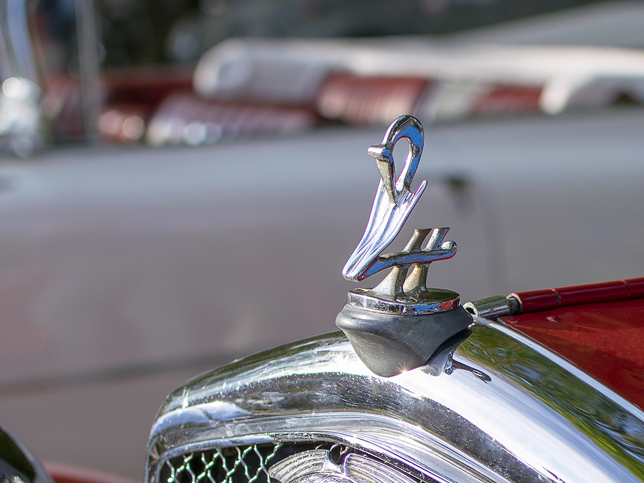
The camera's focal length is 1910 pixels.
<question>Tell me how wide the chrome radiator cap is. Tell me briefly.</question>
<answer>Something like 7.0 centimeters.</answer>
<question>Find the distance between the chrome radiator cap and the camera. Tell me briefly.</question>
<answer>Estimated at 113.8 centimeters.</answer>
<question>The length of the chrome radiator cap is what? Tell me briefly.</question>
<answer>Probably 15.2 centimeters.</answer>
